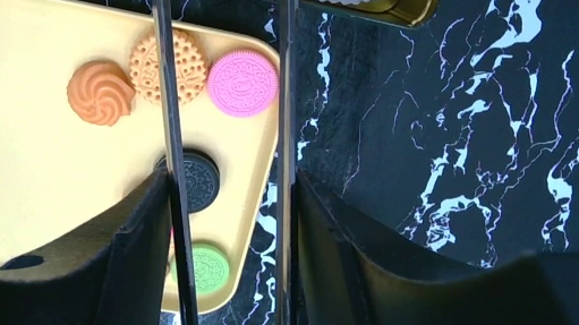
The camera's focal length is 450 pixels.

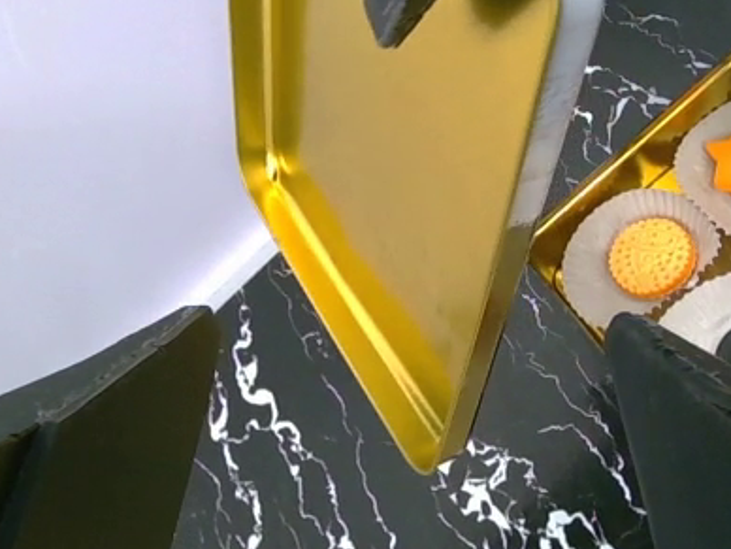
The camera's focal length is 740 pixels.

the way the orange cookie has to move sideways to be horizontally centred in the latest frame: left.
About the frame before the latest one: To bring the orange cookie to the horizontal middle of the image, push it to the right.
